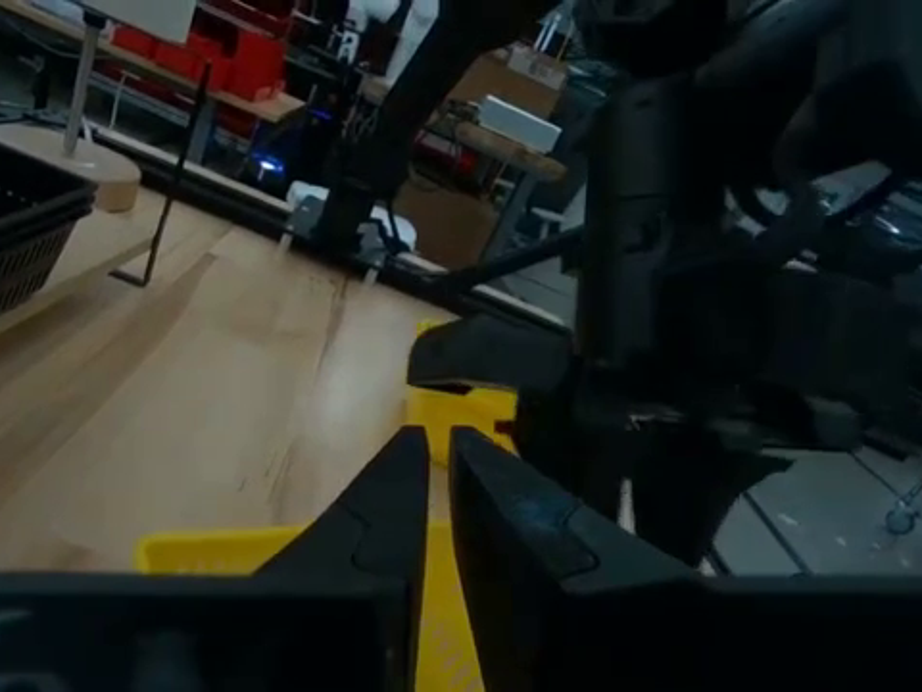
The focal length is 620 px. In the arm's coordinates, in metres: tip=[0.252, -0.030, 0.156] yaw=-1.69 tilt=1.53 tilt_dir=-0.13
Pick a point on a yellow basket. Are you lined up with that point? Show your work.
Yellow basket: at (204, 550)
Going straight down, the gripper lands: below the picture
Error right in the picture ≈ -0.034 m
Error up in the picture ≈ 0.086 m
Picture right, in the arm's axes = (cos(yaw), sin(yaw)) = (cos(-1.69), sin(-1.69)) = (-0.119, -0.993)
Picture up, in the arm's axes = (-sin(yaw), cos(yaw)) = (0.993, -0.119)
Move = error right × picture right + error up × picture up = -0.034 × (-0.119, -0.993) + 0.086 × (0.993, -0.119) = (0.089, 0.024) m
New position = tip + move = (0.252, -0.030) + (0.089, 0.024) = (0.341, -0.006) m
Distance to move = √(0.089² + 0.024²) = 0.092 m
Lined up (within 0.02 m)? 0.092 ≥ 0.02, so no
